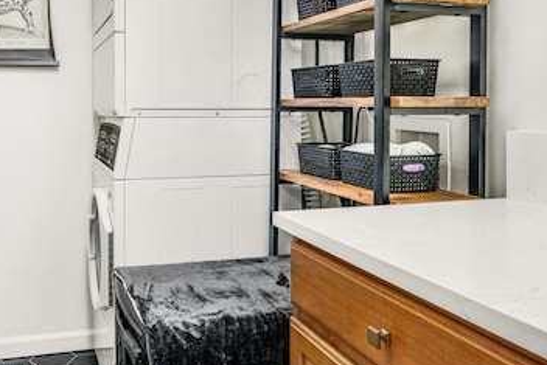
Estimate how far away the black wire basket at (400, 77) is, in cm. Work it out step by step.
Opposite edges: (338, 78), (437, 77)
Real size ≈ 26.6 cm
Apparent size = √((437 − 338)² + (78 − 77)²) = 99 px
Focal length ≈ 590 px
Depth = focal length × real size ÷ apparent size = 590 × 26.6 ÷ 99 = 158.5 cm
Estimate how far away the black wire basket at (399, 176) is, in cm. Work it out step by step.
Opposite edges: (340, 171), (438, 173)
Real size ≈ 26.1 cm
Apparent size = √((438 − 340)² + (173 − 171)²) = 98 px
Depth = focal length × real size ÷ apparent size = 590 × 26.1 ÷ 98 = 157.1 cm
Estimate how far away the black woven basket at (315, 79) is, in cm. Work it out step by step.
Opposite edges: (291, 81), (340, 81)
Real size ≈ 15.7 cm
Apparent size = 340 − 291 = 49 px
Depth = focal length × real size ÷ apparent size = 590 × 15.7 ÷ 49 = 189.0 cm
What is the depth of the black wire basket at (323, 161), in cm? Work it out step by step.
Opposite edges: (298, 161), (340, 161)
Real size ≈ 13.9 cm
Apparent size = 340 − 298 = 42 px
Depth = focal length × real size ÷ apparent size = 590 × 13.9 ÷ 42 = 195.3 cm
